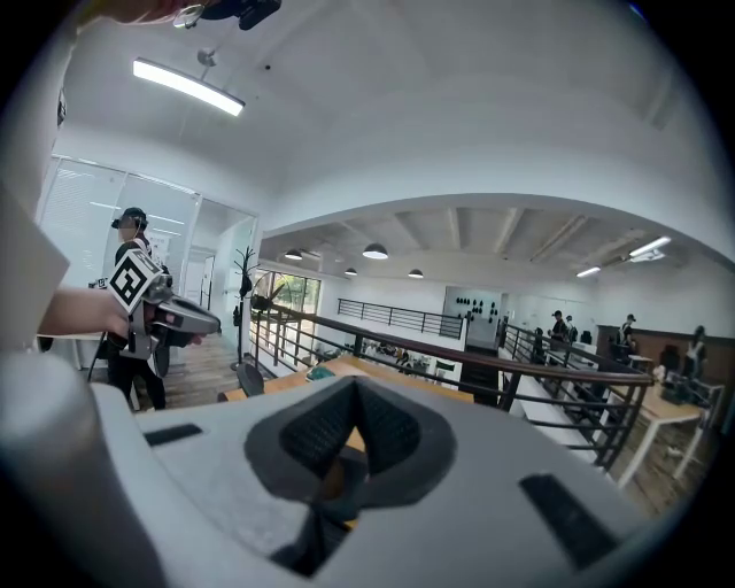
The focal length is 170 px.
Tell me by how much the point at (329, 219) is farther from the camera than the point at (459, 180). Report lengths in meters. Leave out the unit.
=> 0.83
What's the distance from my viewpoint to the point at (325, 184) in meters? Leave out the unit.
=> 1.95
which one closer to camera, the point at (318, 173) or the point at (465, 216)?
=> point at (318, 173)
